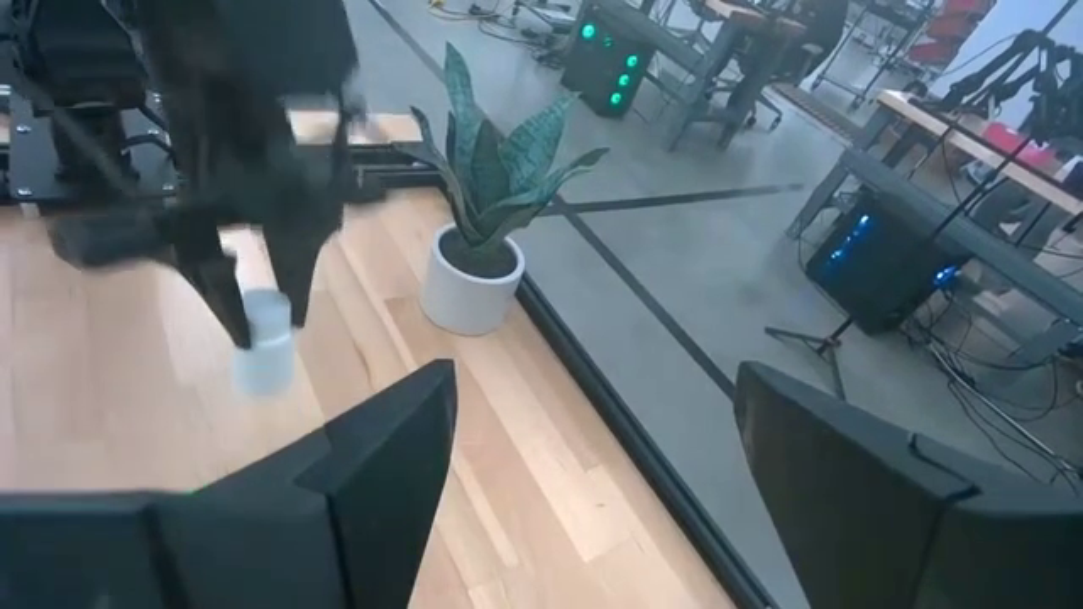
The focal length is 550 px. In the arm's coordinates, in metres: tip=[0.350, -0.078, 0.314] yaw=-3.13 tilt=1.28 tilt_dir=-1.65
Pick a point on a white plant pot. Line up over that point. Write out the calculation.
White plant pot: at (464, 298)
Spot straight below the gripper: below the image
Gap right in the image ≈ -0.013 m
Gap up in the image ≈ 0.350 m
Image right, in the arm's axes = (cos(yaw), sin(yaw)) = (cos(-3.13), sin(-3.13)) = (-1.000, -0.012)
Image up, in the arm's axes = (-sin(yaw), cos(yaw)) = (0.012, -1.000)
Move = gap right × image right + gap up × image up = -0.013 × (-1.000, -0.012) + 0.350 × (0.012, -1.000) = (0.017, -0.350) m
Goal = tip + move = (0.350, -0.078) + (0.017, -0.350) = (0.367, -0.428) m
Length of the move = √(0.017² + (-0.350)²) = 0.350 m
Lined up already (within 0.02 m)? 0.350 ≥ 0.02, so no
